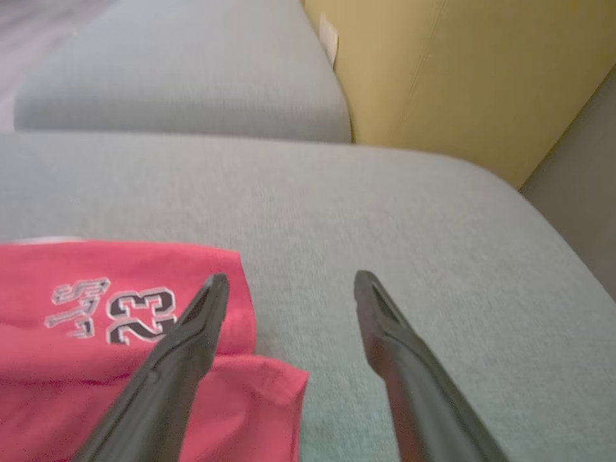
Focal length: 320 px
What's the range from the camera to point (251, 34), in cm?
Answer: 66.7 centimeters
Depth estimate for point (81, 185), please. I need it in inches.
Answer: 9.7 inches
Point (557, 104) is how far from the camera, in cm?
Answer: 47.7 centimeters
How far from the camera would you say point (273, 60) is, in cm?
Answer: 59.5 centimeters
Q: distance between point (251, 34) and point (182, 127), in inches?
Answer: 12.0 inches
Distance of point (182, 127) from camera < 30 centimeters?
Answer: nope
